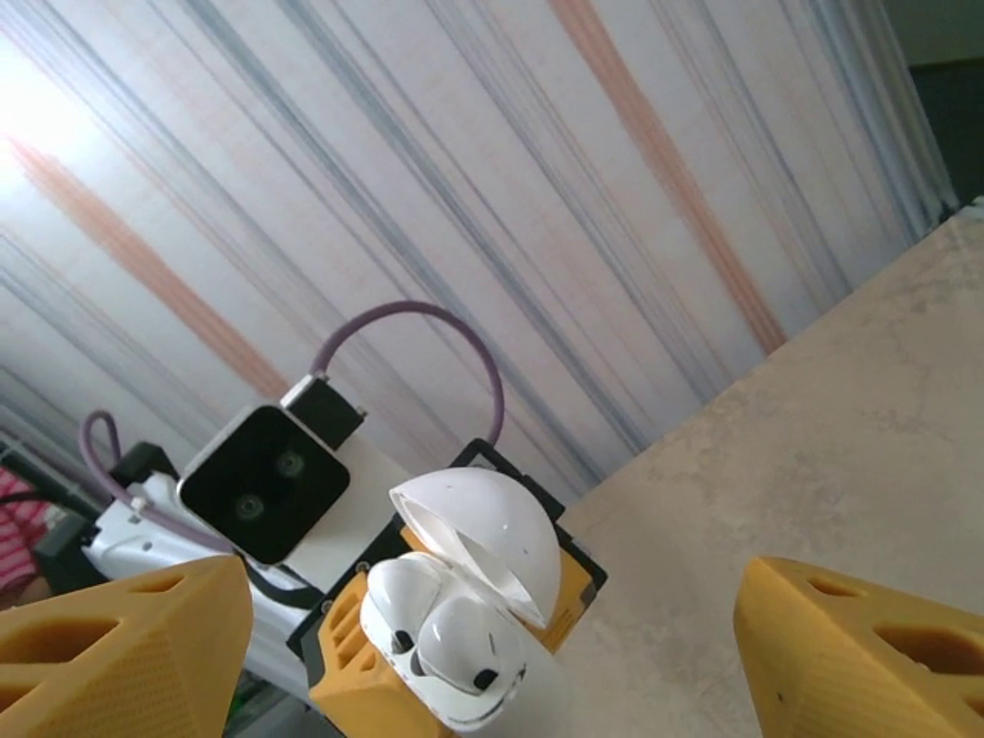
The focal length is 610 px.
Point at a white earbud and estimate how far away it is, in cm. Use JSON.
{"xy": [466, 646], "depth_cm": 10.3}
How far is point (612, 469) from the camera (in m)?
0.83
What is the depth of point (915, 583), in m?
0.44
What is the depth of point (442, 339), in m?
0.73
